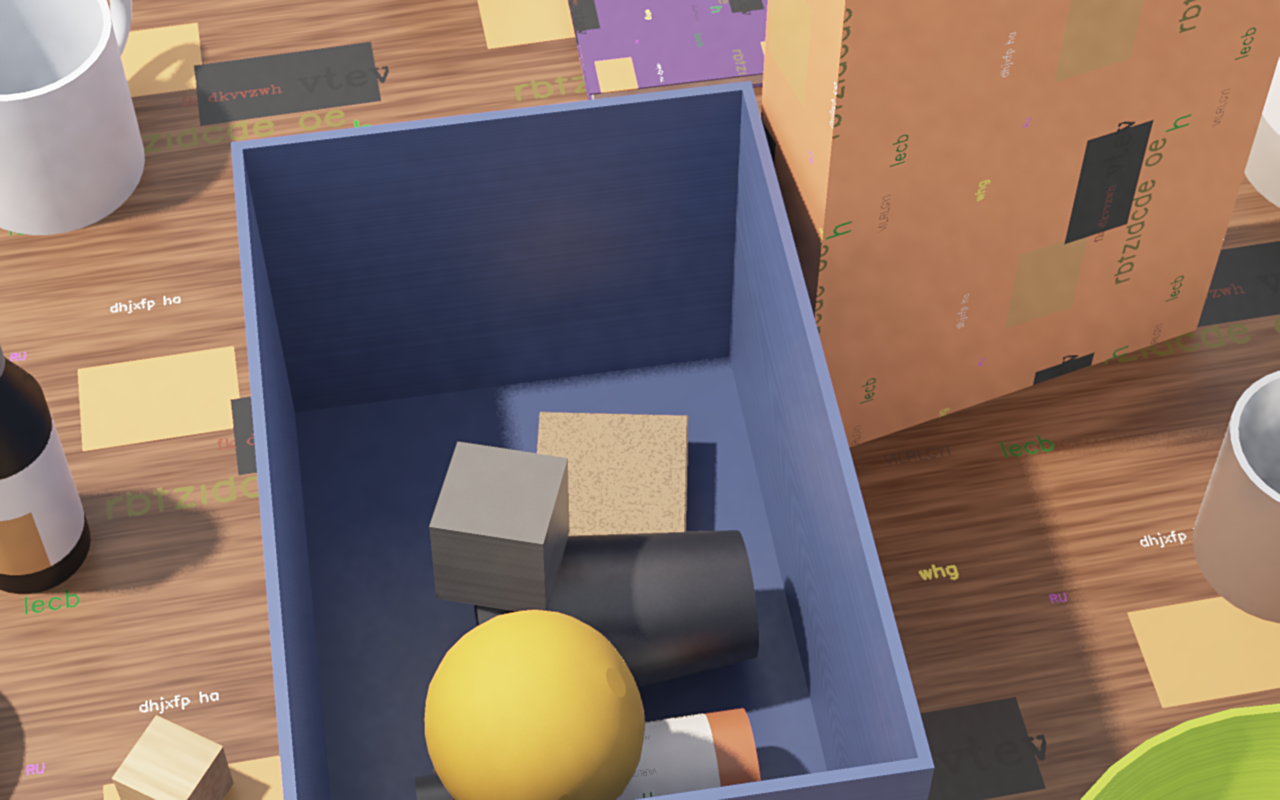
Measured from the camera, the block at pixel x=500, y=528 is 33.0 in away.
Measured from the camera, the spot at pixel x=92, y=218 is 42.5 in away.
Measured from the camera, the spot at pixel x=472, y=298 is 38.2 in away.
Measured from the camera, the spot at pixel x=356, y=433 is 39.6 in away.
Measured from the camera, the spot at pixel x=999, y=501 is 38.9 in away.
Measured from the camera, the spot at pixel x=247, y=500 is 38.9 in away.
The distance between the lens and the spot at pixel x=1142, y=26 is 33.8 in.
